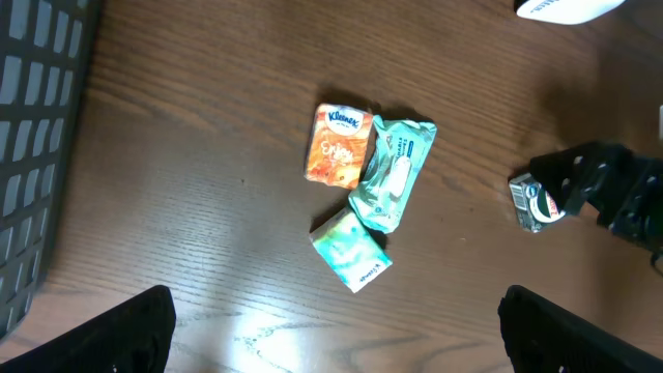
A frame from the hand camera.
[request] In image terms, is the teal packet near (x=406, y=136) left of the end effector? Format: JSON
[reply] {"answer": false}
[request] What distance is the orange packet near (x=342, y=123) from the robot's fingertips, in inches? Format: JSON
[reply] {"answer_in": 9.2}
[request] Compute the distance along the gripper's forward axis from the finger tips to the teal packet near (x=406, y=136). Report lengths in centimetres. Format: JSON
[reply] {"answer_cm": 24.1}
